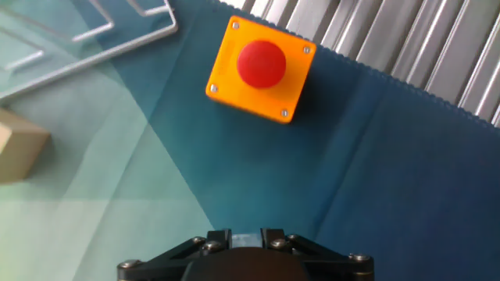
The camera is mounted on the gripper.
Q1. Please tell me the depth of the orange button box near x=260, y=69 as seen from the camera.
1: 0.092 m
2: 0.160 m
3: 0.278 m
A1. 3

Q2. Teleop here, how wide is the orange button box near x=260, y=69 so I can set the jaws?
1: 0.046 m
2: 0.076 m
A2. 2

